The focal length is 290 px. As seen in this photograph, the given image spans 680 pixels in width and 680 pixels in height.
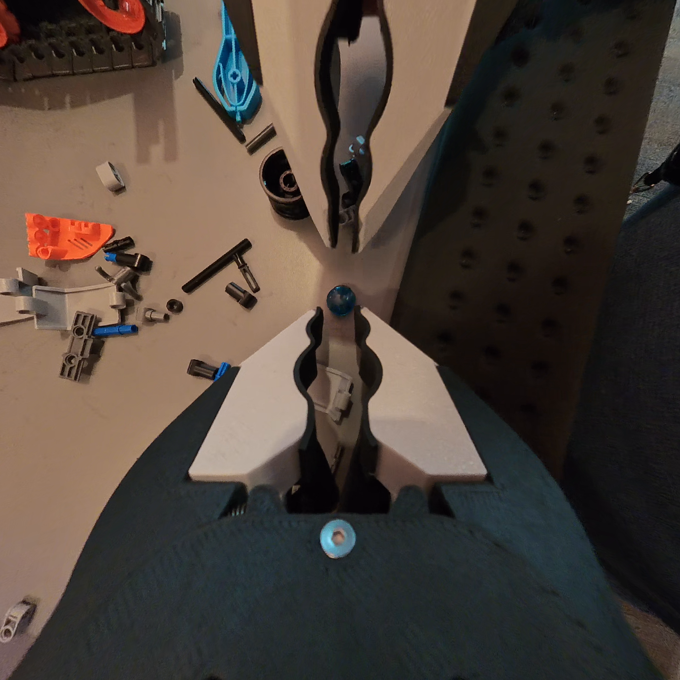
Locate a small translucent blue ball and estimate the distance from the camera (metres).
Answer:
[340,300], 0.154 metres

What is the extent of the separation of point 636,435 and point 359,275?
0.149 meters

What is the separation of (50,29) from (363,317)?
25.7 cm

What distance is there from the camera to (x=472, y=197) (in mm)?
144

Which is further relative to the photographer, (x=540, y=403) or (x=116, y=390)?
(x=116, y=390)

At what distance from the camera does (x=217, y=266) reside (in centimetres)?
16.2

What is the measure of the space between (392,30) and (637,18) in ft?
0.567

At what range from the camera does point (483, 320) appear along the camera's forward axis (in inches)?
5.50

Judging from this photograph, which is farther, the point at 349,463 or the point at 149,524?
the point at 349,463

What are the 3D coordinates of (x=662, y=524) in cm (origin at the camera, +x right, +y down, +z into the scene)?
(13.6, 7.8, 12.0)

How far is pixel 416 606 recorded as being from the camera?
0.042m

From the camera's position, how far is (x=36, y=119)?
0.175m

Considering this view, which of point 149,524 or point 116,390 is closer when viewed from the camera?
point 149,524

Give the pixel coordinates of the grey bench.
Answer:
(184,404)

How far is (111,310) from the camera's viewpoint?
16.4 cm

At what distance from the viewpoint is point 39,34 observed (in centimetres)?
17.0

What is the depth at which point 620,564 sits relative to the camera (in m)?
0.145

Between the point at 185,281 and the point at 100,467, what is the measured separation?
0.115 m

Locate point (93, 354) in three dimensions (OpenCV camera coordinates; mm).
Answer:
(-141, 8, 163)
